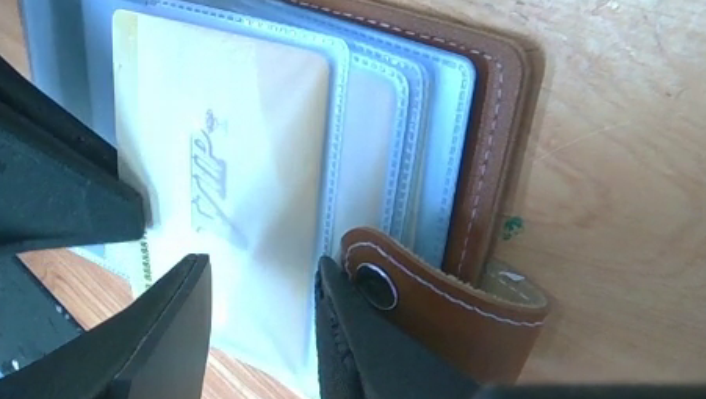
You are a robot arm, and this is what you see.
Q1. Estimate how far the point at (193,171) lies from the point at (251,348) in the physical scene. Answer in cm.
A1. 5

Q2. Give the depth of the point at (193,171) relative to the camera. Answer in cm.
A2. 16

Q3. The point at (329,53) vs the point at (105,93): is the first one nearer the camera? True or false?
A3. true

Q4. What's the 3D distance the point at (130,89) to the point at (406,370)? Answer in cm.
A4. 11

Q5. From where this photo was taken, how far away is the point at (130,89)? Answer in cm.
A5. 16

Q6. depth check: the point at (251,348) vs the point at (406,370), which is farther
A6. point at (251,348)

